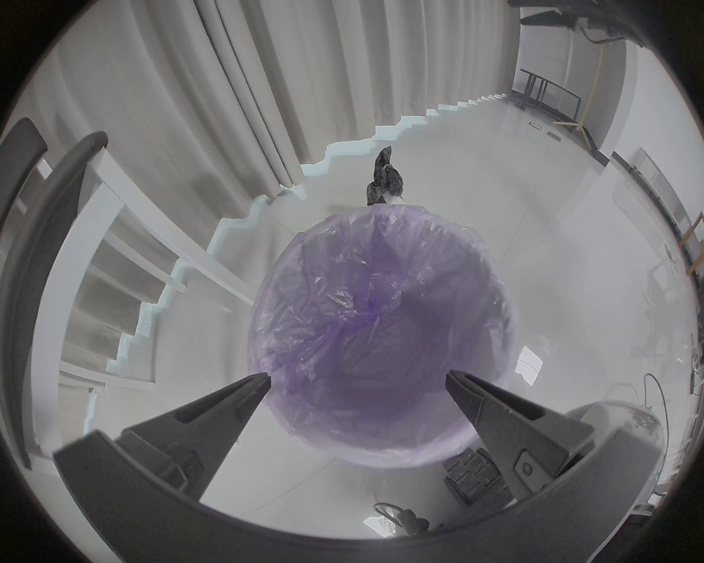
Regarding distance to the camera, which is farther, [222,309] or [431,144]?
[431,144]

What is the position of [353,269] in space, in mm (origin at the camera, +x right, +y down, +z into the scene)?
(2, -14, 204)

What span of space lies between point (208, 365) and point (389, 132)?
1146 mm

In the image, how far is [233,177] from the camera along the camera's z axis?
19.40 inches

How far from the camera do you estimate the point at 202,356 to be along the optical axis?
396 millimetres

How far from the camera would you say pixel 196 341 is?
417mm

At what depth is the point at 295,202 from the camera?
60.0 centimetres

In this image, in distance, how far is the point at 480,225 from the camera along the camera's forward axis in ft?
1.476

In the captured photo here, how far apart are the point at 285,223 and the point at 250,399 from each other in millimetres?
562

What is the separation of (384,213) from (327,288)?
98 millimetres

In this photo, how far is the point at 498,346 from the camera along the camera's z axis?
123 millimetres

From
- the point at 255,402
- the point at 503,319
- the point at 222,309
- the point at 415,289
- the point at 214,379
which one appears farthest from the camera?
the point at 222,309

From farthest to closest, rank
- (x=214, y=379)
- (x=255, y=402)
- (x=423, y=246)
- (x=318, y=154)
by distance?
(x=318, y=154) → (x=214, y=379) → (x=423, y=246) → (x=255, y=402)

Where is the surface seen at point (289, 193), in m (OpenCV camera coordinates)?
(-0.222, -0.320, 0.629)

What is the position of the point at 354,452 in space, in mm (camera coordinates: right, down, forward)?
(2, 123, 109)

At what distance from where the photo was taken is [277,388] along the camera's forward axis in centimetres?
13.0

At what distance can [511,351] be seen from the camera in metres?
0.112

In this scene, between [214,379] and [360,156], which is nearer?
[214,379]

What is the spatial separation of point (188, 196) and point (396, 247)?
2.118 ft

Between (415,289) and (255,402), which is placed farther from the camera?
(415,289)

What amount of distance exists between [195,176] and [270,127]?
10.14 inches

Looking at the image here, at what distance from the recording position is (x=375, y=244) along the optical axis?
192mm

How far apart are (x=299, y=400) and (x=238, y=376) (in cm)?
35.1
